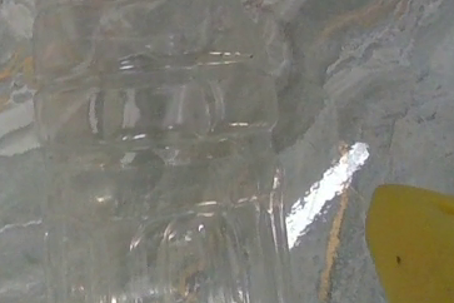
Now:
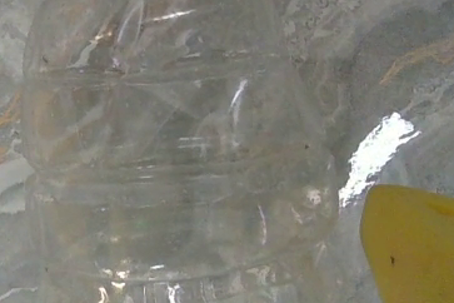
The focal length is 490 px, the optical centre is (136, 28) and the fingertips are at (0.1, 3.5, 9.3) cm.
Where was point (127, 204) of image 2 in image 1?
[115, 93]
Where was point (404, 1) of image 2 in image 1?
out of view
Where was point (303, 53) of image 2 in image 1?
[255, 17]
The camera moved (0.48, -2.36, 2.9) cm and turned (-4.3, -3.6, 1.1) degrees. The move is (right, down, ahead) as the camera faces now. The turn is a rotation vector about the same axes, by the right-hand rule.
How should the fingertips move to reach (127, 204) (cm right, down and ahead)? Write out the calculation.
Match in image 1: (115, 93)
Lens distortion: small
Without the rotation = (115, 93) rotated by (4.3, 3.6, -1.1) degrees = (147, 56)
Shift in y = 56 - 204 = -148 px
Pixels from centre = 56 - 28 = 28 px
Depth = (focal length * move down - pixels from centre * move ahead) / shift = (490 * (-2.36) - 28 * 2.9) / (-148) = (-1156.4 - 81.2) / (-148) = -1237.6 / (-148) = 8.4 cm
Right of the camera = (x - centre x) * depth / focal length = (127 - 136) * 8.4 / 490 = -0.2 cm
Down from the camera = (y - centre y) * depth / focal length = (204 - 28) * 8.4 / 490 = 3.0 cm
Offset = (right, down, depth) - fingertips = (-0.2, 3.0, 8.4) - (0.1, 3.5, 9.3) = (-0.3, -0.5, -0.9) cm
Between the fingers? yes
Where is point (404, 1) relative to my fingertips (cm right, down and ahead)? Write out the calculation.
Match in image 1: out of view, so can't triangulate
Estimated depth ≈ 12.9 cm
Right of the camera = (x - centre x) * depth / focal length = (404 - 136) * 12.9 / 490 = 7.1 cm
Down from the camera = (y - centre y) * depth / focal length = (1 - 28) * 12.9 / 490 = -0.7 cm
Offset = (right, down, depth) - fingertips = (7.1, -0.7, 12.9) - (0.1, 3.5, 9.3) = (7.0, -4.2, 3.6) cm
Between the fingers? no
